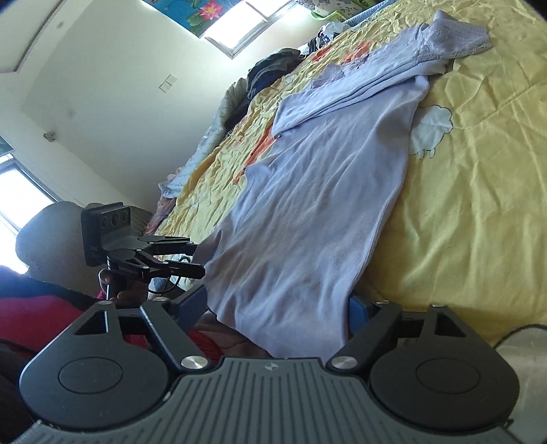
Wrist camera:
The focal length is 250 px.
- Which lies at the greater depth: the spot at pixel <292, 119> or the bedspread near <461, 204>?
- the spot at pixel <292, 119>
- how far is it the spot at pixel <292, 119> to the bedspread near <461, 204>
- 0.335m
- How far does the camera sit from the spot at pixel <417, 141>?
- 0.165m
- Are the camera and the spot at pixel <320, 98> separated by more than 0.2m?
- yes
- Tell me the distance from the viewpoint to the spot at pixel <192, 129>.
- 2.250m
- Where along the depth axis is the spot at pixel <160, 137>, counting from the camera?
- 2.206m
